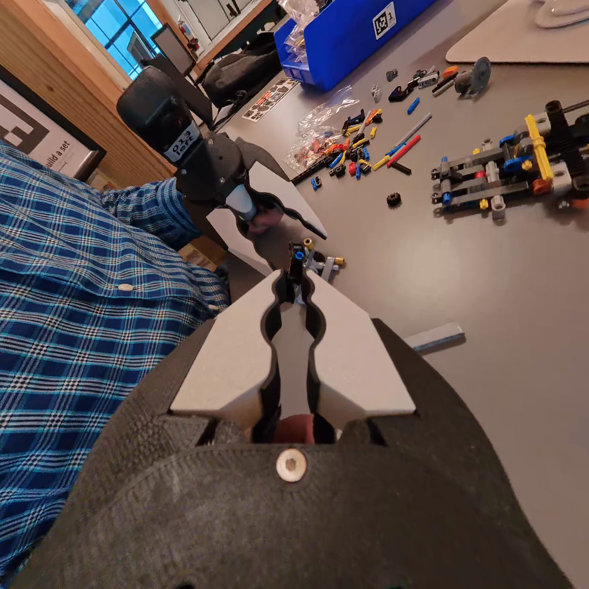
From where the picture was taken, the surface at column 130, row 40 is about 1305 millimetres away.
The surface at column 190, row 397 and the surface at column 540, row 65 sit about 410 millimetres from each other.
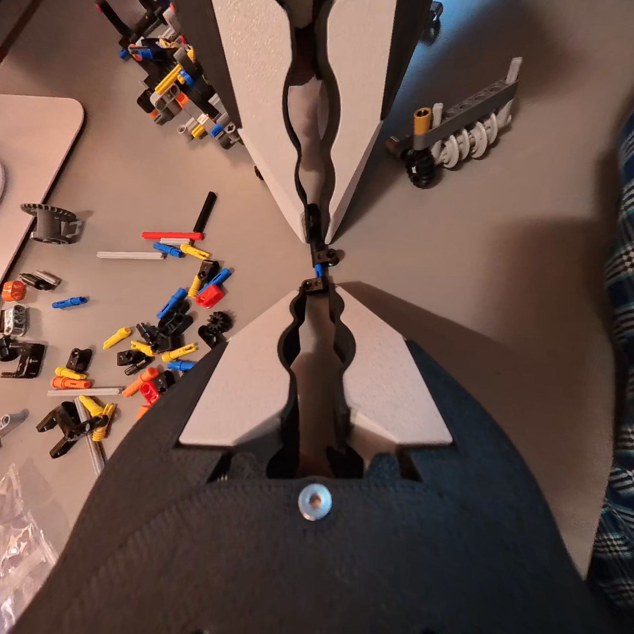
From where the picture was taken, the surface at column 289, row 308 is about 113 millimetres away.
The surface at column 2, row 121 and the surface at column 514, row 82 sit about 424 millimetres from each other.
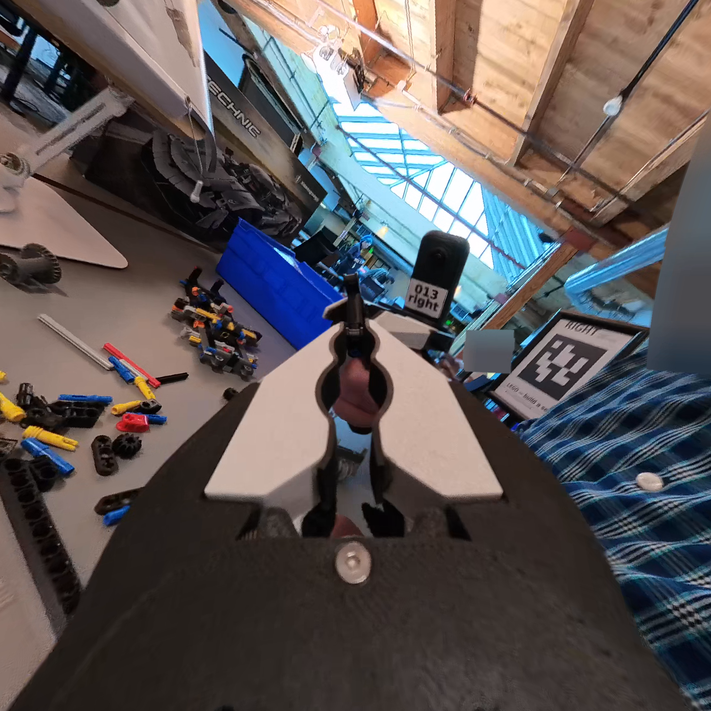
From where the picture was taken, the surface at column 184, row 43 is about 310 millimetres away.
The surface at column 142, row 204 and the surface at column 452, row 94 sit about 4905 millimetres from each other.
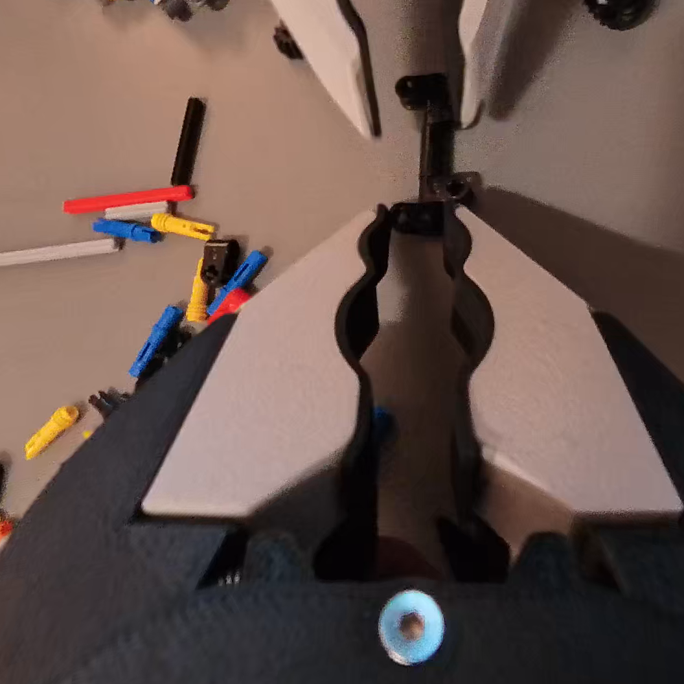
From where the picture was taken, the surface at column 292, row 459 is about 74 millimetres away.
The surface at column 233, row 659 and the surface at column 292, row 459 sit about 24 millimetres from each other.
